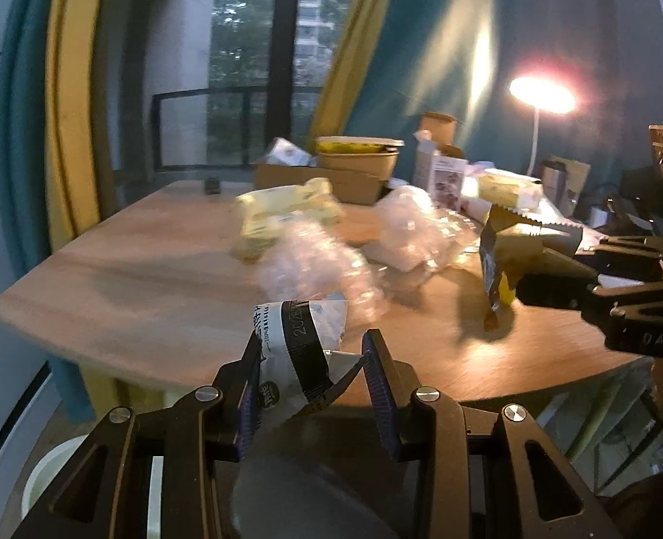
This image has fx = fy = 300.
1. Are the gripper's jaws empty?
No, they are holding a crumpled white and black wrapper.
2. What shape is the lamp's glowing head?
It looks like a flattened oval.
3. Does the bag at [509, 252] fall at a range of less than 7 centimetres from the camera? Answer yes or no.
No
4. What's the camera's distance to the spot at [358, 160]? Tell me briefly.
Around 56.0 centimetres.
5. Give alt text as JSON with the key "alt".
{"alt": "A black gripper holds a crumpled wrapper in front of a wooden table cluttered with plastic packaging and boxes, with a lit lamp behind."}
